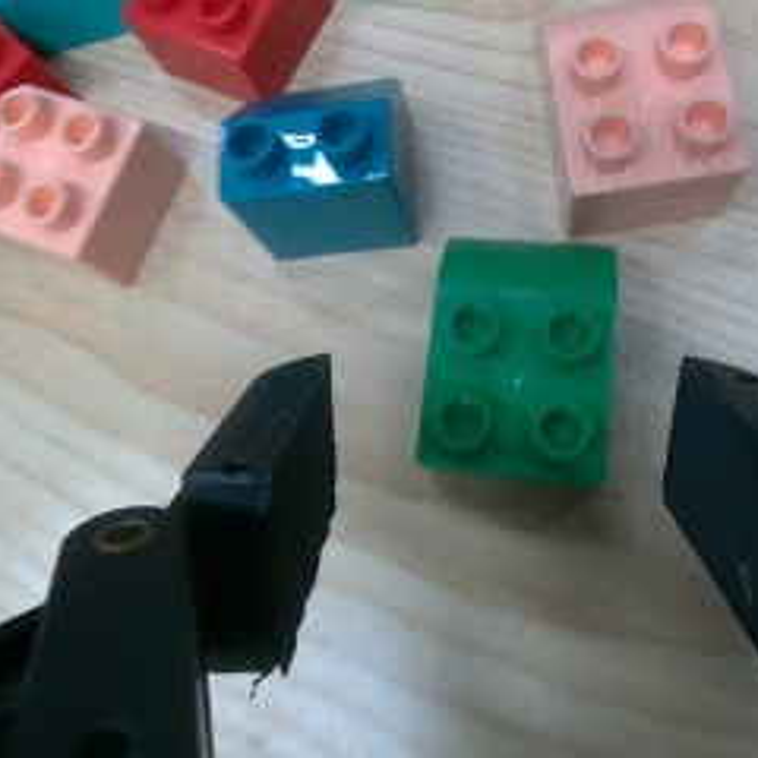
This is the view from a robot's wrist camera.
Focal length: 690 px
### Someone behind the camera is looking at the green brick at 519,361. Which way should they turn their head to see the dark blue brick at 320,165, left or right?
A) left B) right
A

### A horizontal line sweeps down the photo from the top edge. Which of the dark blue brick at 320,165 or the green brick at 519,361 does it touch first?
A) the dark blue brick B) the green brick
A

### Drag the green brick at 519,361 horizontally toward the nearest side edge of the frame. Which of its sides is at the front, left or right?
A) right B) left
A

